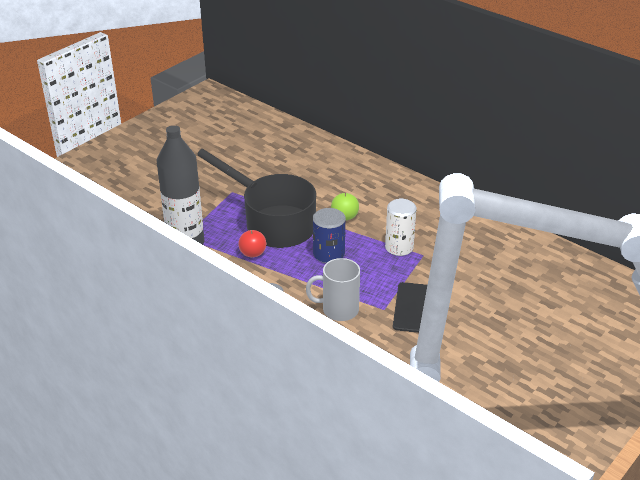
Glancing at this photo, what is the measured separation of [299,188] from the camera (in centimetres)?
231.0

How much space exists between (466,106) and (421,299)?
0.499 m

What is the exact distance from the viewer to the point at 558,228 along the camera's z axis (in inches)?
60.85

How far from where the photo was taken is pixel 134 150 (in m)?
2.560

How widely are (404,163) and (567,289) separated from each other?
0.588 metres

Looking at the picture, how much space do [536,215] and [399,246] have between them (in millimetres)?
677

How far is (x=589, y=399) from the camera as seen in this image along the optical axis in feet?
6.111

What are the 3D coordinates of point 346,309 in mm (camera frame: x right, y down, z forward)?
(56, 147, 2019)

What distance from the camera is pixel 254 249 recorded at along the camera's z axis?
2.169 m

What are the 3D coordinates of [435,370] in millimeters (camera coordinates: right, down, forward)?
(209, 237, 1727)

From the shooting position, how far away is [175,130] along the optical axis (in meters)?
2.053

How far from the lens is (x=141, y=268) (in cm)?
142.4

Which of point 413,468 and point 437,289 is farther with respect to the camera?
point 437,289

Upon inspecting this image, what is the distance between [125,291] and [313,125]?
1.262 metres

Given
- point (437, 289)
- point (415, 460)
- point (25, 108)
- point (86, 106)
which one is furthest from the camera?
point (25, 108)

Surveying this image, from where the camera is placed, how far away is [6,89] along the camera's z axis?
4.591 meters

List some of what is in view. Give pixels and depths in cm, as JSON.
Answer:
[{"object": "mug", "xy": [338, 289], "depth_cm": 198.3}, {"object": "can", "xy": [400, 227], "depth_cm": 215.2}]

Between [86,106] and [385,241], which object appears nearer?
[385,241]
